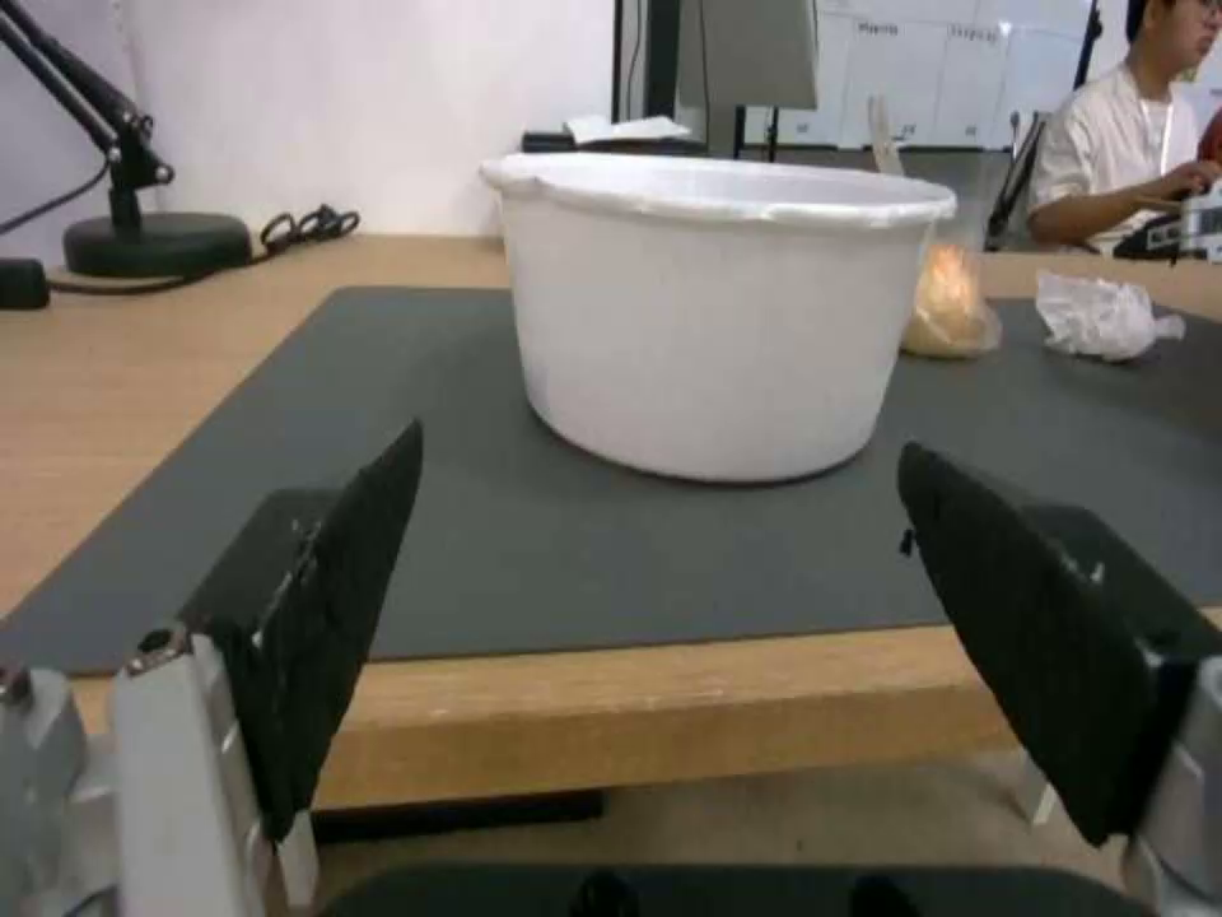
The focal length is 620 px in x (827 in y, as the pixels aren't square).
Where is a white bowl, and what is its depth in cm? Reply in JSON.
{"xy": [713, 320], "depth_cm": 23.9}
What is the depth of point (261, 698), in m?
0.076
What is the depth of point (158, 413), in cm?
31.7
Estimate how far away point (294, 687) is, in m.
0.083
